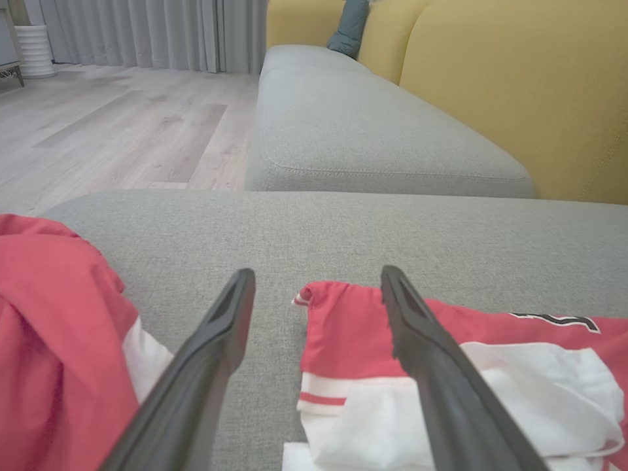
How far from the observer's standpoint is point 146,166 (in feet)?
4.218

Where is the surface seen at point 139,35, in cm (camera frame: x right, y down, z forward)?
(-168.5, -192.9, 309.5)

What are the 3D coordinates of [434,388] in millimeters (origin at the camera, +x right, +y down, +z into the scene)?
(26, 33, 67)

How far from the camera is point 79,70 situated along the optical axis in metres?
2.871

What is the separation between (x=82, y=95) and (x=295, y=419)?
2.752 metres

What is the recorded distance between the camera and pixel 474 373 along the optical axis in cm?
6.5

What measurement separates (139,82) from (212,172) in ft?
6.328

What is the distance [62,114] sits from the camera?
1770 mm

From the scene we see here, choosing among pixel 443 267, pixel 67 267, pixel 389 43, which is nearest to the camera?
pixel 67 267

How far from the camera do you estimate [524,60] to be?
28.63 inches

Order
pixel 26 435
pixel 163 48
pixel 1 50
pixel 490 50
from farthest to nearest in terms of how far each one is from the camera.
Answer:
1. pixel 163 48
2. pixel 1 50
3. pixel 490 50
4. pixel 26 435

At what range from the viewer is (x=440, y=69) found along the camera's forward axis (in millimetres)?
1113

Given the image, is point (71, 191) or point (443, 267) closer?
point (443, 267)

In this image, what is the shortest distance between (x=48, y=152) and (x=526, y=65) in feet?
5.651

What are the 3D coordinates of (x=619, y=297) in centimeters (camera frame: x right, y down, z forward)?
(24.8, 5.1, 24.7)

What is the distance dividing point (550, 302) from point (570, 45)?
648mm

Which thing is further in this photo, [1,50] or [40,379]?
[1,50]

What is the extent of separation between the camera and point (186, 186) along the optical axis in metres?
1.179

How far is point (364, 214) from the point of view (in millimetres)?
348

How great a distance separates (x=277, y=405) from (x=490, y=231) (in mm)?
275

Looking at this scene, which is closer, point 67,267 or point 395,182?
point 67,267

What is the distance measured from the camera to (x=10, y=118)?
1.661m

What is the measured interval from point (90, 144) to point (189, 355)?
172.8cm
